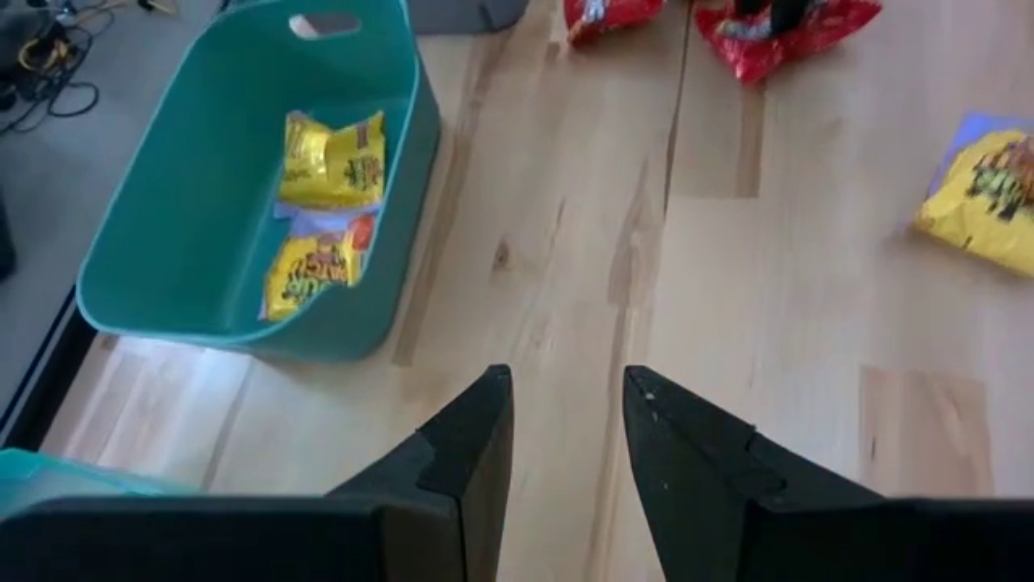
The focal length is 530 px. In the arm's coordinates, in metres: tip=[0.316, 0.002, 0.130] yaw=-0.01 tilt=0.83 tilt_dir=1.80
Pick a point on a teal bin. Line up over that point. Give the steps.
Teal bin: pixel (188, 240)
Going straight down, the gripper lands at: (624, 471)
Error right in the picture ≈ -0.236 m
Error up in the picture ≈ 0.131 m
Picture right, in the arm's axes = (cos(yaw), sin(yaw)) = (cos(-0.01), sin(-0.01)) = (1.000, -0.010)
Picture up, in the arm's axes = (-sin(yaw), cos(yaw)) = (0.010, 1.000)
Move = error right * picture right + error up * picture up = -0.236 * (1.000, -0.010) + 0.131 * (0.010, 1.000) = (-0.235, 0.133) m
Goal = tip + move = (0.316, 0.002) + (-0.235, 0.133) = (0.081, 0.135) m
Distance to move = sqrt((-0.235)^2 + 0.133^2) = 0.270 m
Lined up before moving (within 0.02 m)? 0.270 >= 0.02, so no
